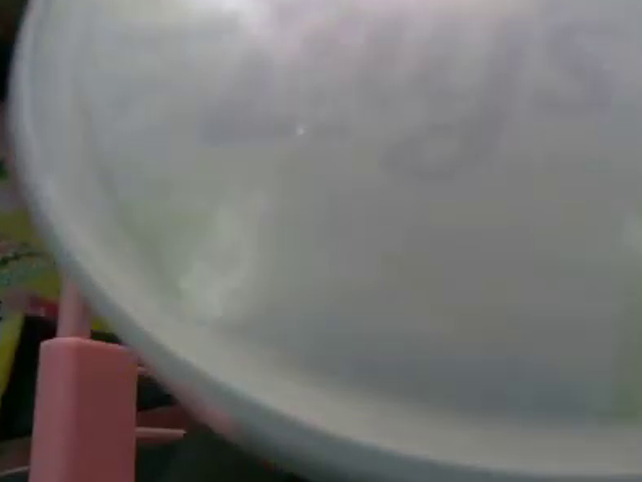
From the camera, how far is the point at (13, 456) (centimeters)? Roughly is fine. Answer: 45
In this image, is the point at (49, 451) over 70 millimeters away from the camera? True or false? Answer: True.
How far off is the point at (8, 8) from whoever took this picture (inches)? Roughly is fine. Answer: 14
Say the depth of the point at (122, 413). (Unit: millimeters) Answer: 170
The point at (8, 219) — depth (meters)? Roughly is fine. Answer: 0.29
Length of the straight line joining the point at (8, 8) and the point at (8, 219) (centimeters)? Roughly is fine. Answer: 16
